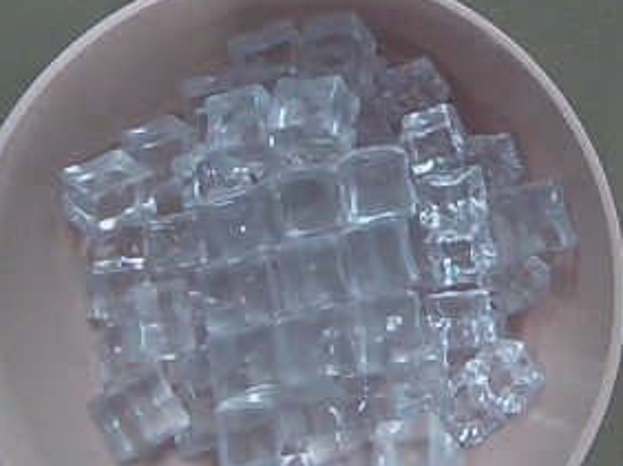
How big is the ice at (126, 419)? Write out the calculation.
Physical size: about 2.7 cm
Endpoints: (101, 433), (173, 394)
Apparent size = sqrt((173 - 101)^2 + (433 - 394)^2) = 82 px
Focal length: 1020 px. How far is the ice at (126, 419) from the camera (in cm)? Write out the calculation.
Distance from the camera = focal length * physical size / apparent size = 1020 * 2.7 / 82 = 33.6 cm
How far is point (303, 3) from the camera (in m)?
0.342
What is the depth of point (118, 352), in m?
0.356
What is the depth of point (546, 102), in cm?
32.1
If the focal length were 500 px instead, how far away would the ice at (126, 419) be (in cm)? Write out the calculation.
Distance from the camera = focal length * physical size / apparent size = 500 * 2.7 / 82 = 16.5 cm
